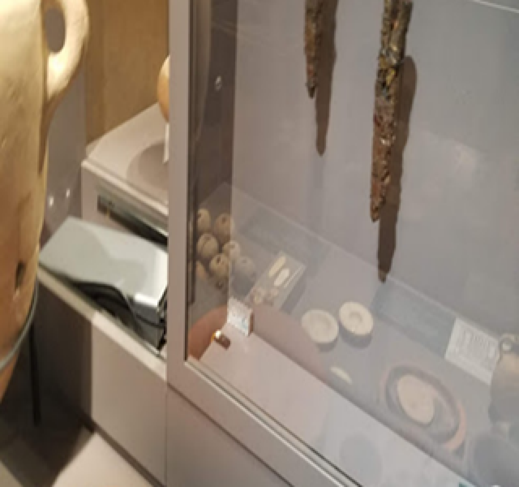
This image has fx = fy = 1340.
- Could you estimate how far the round pottery fragment at (416, 399) is from the camera, in feet? A rough figure will do.
- 8 feet
